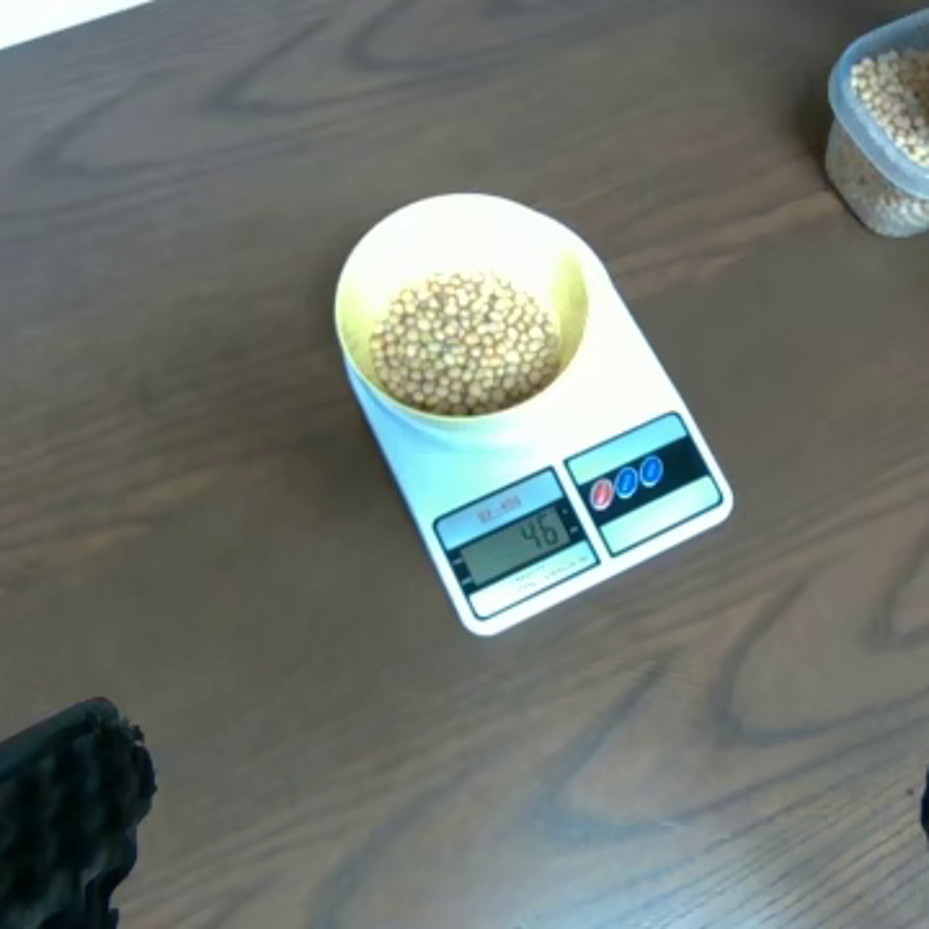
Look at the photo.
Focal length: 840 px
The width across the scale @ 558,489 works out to 15.0 cm.
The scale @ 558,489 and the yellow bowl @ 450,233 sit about 13.8 cm from each other.
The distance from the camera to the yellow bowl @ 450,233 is 41.6 cm.
